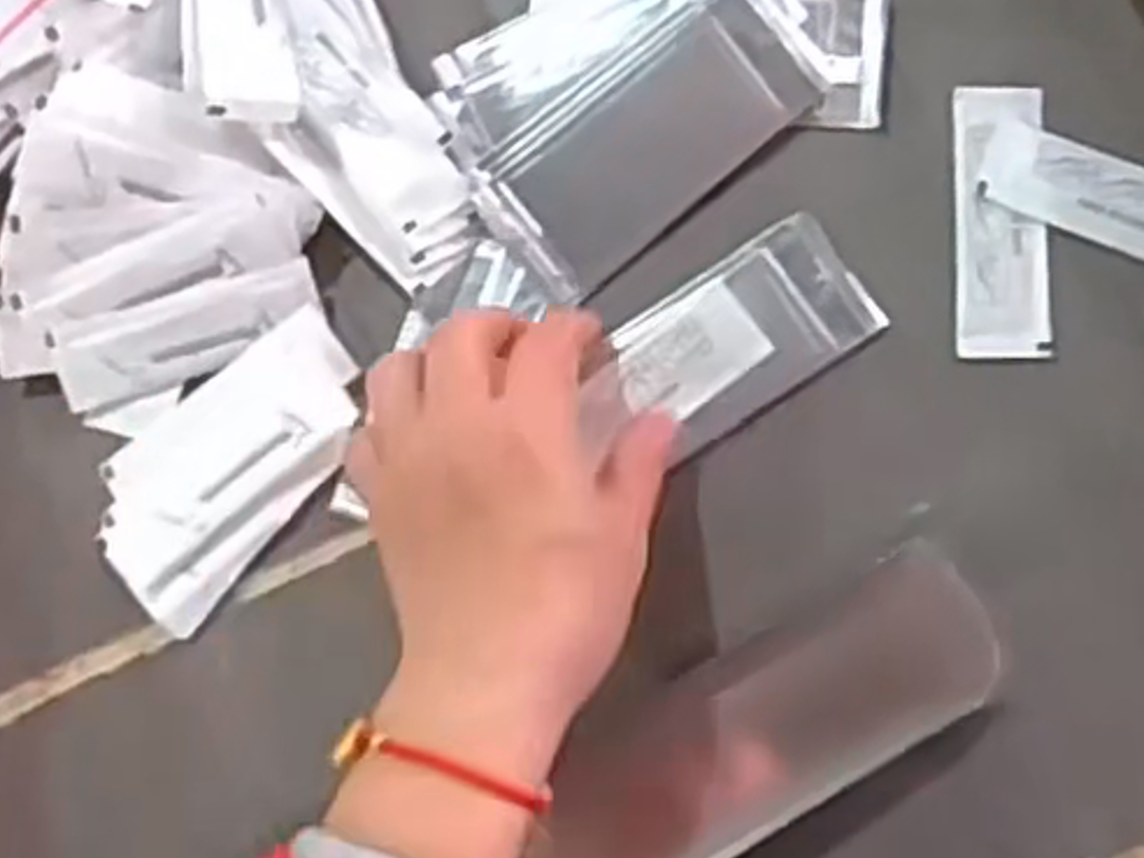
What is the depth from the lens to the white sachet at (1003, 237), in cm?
48.1
